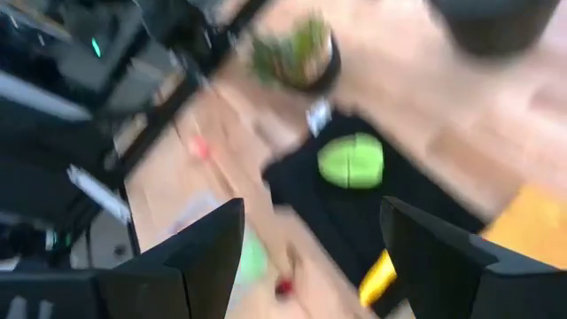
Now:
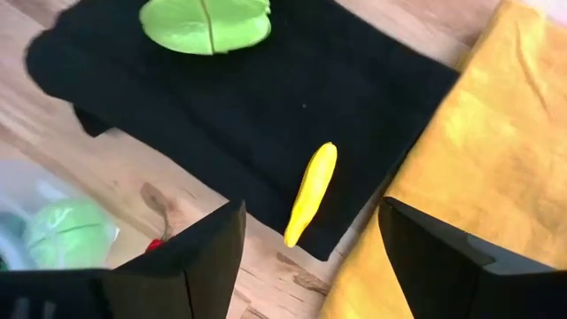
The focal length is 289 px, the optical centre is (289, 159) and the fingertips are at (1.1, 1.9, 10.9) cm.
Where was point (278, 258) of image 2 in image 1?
[354, 317]
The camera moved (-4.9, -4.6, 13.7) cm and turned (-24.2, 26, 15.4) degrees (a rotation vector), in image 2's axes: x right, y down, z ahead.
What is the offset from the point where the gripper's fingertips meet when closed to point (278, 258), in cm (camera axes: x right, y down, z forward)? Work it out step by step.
In image 1: (354, 317)
Lens distortion: small
With the camera's turn undone = (354, 317) rotated by (24.2, -26, -15.4) degrees = (240, 177)
Parallax in y = 177 - 258 = -81 px
Pixels from centre = 177 - 159 = 18 px
Depth = (focal length × move down - pixels from centre × move ahead) / parallax = (289 × (-4.6) - 18 × 13.7) / (-81) = (-1329.4 - 246.6) / (-81) = -1576 / (-81) = 19.5 cm
Right of the camera = (x - centre x) × depth / focal length = (278 - 289) × 19.5 / 289 = -0.7 cm
Down from the camera = (y - centre y) × depth / focal length = (258 - 159) × 19.5 / 289 = 6.7 cm
Offset = (right, down, depth) - fingertips = (-0.7, 6.7, 19.5) - (1.1, 1.9, 10.9) = (-1.8, 4.8, 8.6) cm
Between the fingers? no
